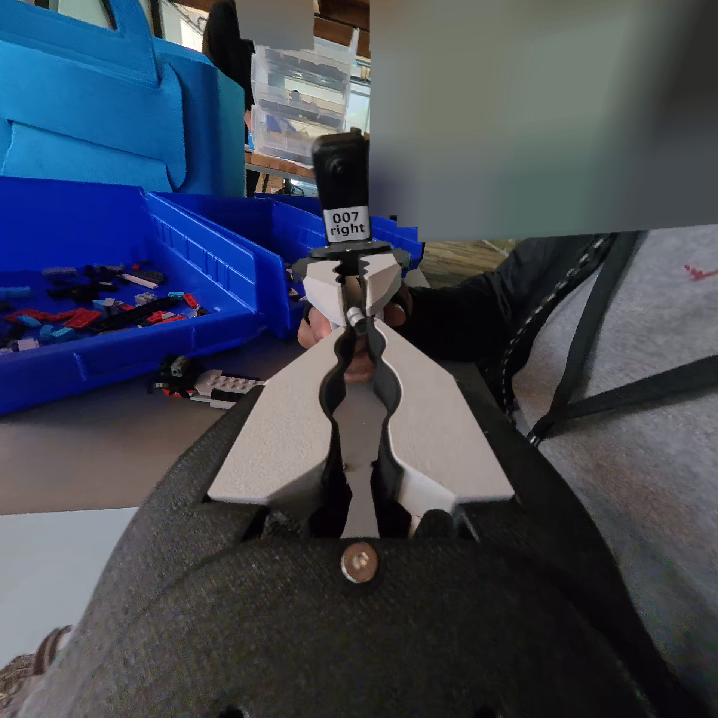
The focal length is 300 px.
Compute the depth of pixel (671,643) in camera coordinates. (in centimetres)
Its depth is about 16.0 cm.
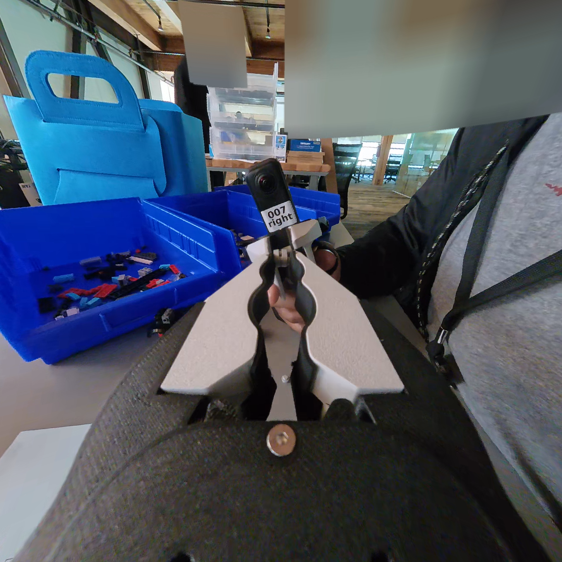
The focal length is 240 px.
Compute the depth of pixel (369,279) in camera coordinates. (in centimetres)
Its depth is about 37.3 cm.
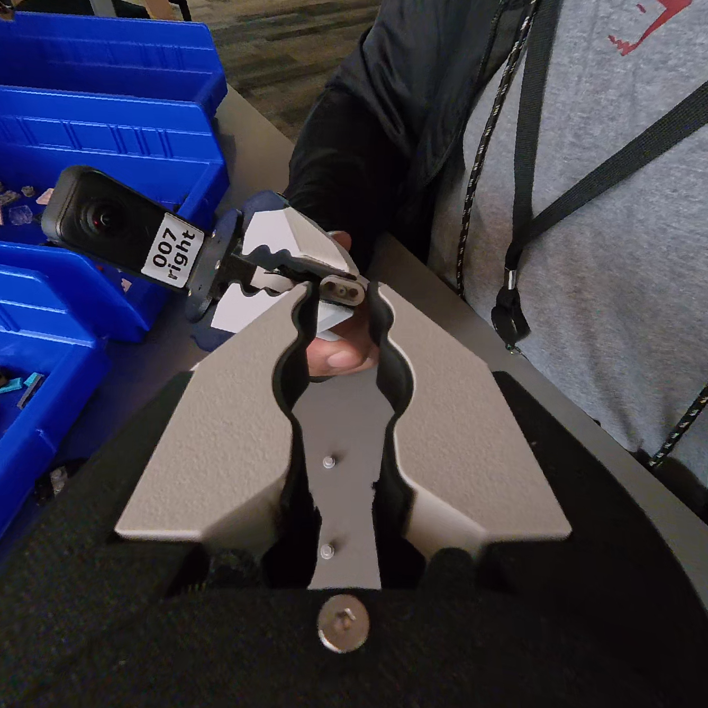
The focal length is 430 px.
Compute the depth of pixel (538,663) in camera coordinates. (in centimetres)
Its depth is about 4.9 cm.
